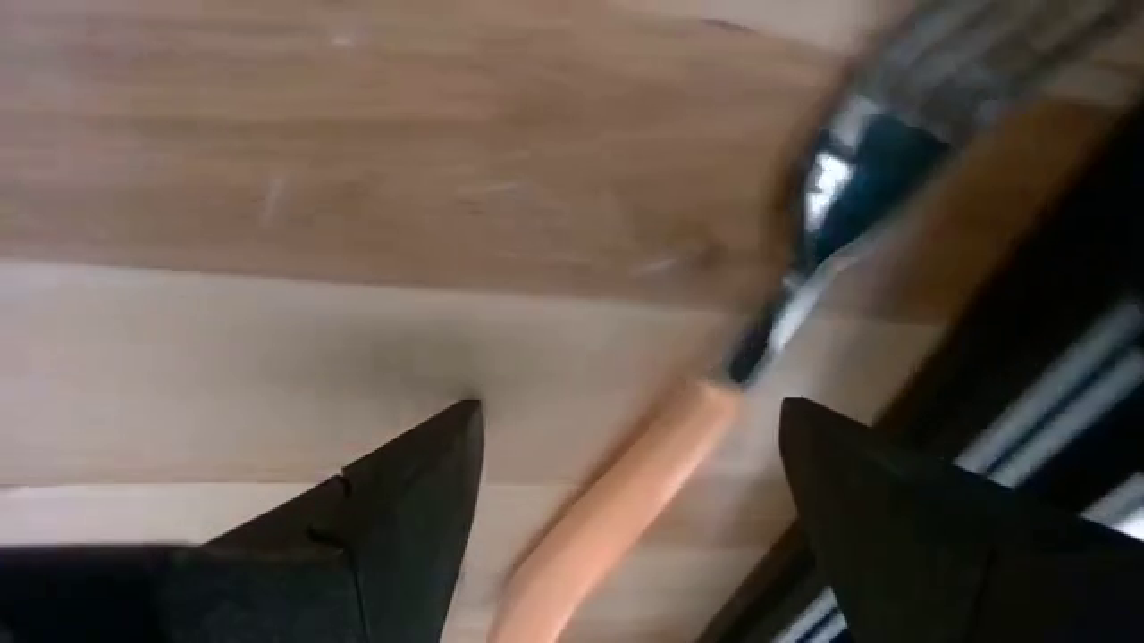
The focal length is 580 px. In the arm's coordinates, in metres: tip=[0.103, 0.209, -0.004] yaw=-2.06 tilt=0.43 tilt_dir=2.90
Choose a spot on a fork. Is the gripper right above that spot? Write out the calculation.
Fork: pixel (724, 411)
Where the gripper would land: (631, 390)
Offset right in the image ≈ 0.018 m
Offset up in the image ≈ -0.005 m
Image right, in the arm's axes = (cos(yaw), sin(yaw)) = (cos(-2.06), sin(-2.06)) = (-0.470, -0.883)
Image up, in the arm's axes = (-sin(yaw), cos(yaw)) = (0.883, -0.470)
Move = offset right × image right + offset up × image up = 0.018 × (-0.470, -0.883) + (-0.005) × (0.883, -0.470) = (-0.013, -0.014) m
Target = tip + move = (0.103, 0.209) + (-0.013, -0.014) = (0.090, 0.195) m
Distance to move = √((-0.013)² + (-0.014)²) = 0.019 m
Lined up (within 0.02 m)? 0.019 < 0.02, so yes
